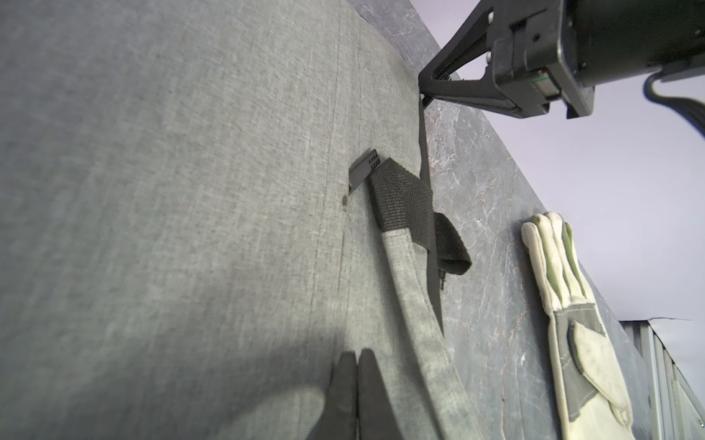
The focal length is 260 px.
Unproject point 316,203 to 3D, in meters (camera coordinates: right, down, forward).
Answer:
(-0.016, -0.007, 0.110)

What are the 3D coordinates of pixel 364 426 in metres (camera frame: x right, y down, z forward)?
(0.003, 0.047, 0.062)

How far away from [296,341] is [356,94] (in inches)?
4.98

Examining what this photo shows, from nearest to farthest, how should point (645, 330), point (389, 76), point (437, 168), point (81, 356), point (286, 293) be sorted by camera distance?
point (81, 356) < point (286, 293) < point (389, 76) < point (437, 168) < point (645, 330)

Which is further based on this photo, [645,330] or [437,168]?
[645,330]

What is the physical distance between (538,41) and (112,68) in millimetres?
175

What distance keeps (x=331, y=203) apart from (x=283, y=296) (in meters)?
0.04

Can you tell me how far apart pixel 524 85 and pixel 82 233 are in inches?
7.54

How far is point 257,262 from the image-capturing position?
8.9 cm

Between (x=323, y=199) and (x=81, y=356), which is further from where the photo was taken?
(x=323, y=199)

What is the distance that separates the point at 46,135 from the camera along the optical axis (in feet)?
0.22

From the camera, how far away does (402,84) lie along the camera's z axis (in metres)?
0.19

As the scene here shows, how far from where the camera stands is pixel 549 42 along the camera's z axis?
123 mm

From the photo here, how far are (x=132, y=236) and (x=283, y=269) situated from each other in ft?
0.15

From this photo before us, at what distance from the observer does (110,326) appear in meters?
0.07

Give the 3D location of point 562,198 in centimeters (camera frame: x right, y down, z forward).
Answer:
(28.0, -2.6, 34.8)

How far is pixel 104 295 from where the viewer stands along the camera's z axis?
0.07 meters

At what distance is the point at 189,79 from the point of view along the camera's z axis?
0.290 feet

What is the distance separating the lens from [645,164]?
297mm

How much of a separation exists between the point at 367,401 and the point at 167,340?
0.192 feet

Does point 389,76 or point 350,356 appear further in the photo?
point 389,76

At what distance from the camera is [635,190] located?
313mm

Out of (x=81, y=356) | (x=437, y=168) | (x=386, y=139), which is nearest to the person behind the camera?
(x=81, y=356)
